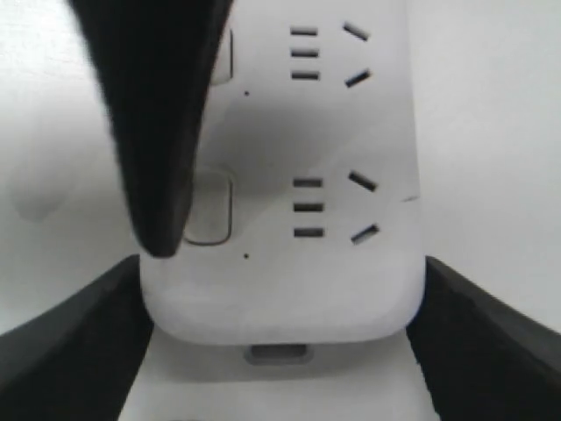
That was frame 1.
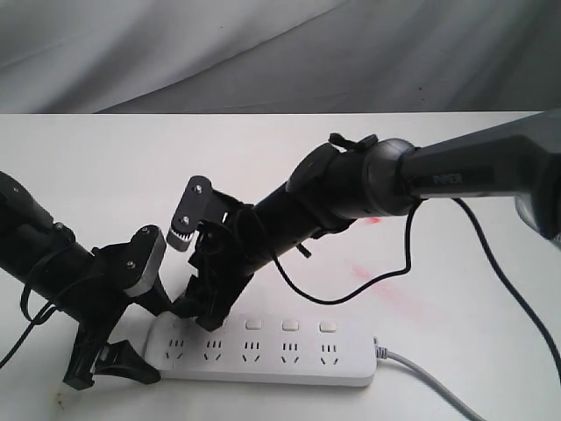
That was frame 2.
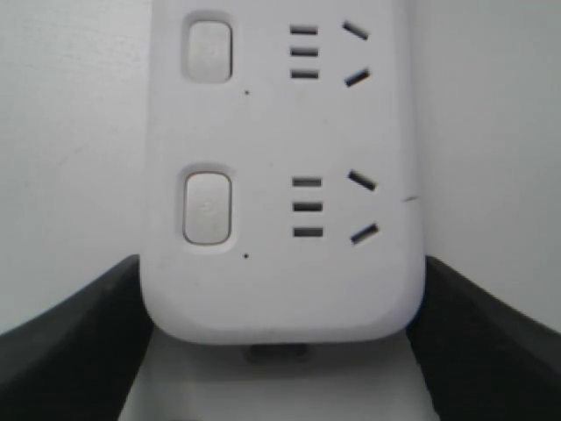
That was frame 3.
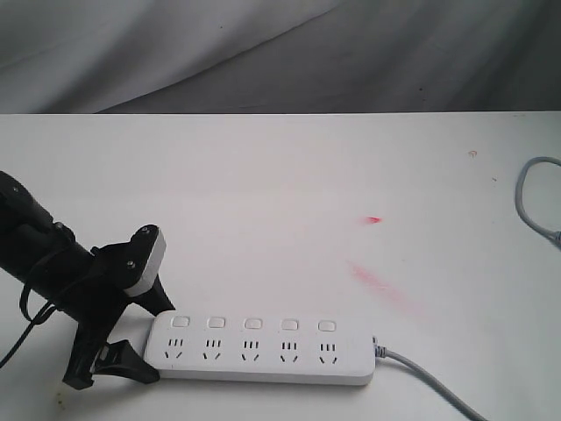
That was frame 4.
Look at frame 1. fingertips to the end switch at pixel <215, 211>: 3.7 centimeters
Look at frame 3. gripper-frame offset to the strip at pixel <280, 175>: left 0.1 centimeters, up 4.0 centimeters and back 0.5 centimeters
